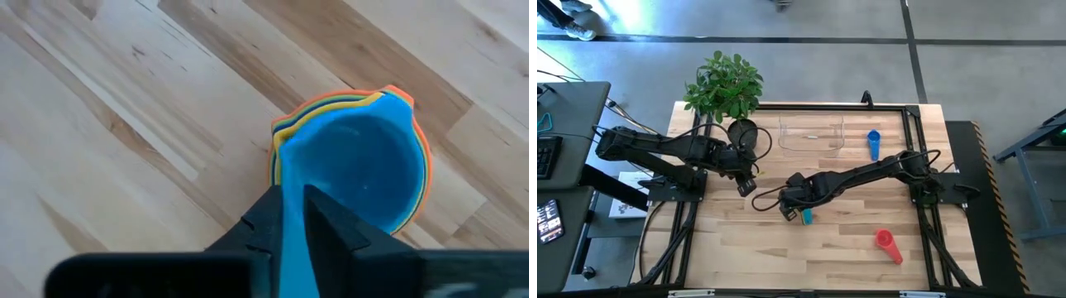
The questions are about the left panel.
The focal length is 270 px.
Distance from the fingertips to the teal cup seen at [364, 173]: 2 in.
